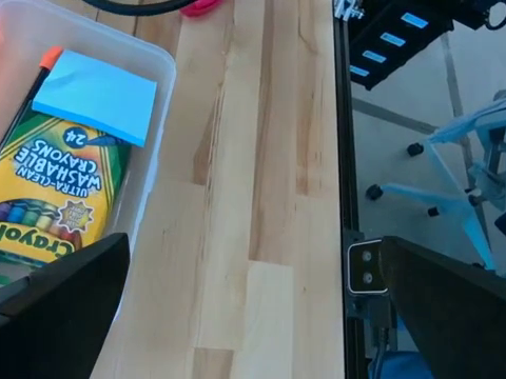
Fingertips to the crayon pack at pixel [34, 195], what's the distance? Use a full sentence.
Measured at the fingertips, my distance to the crayon pack at pixel [34, 195] is 0.168 meters.
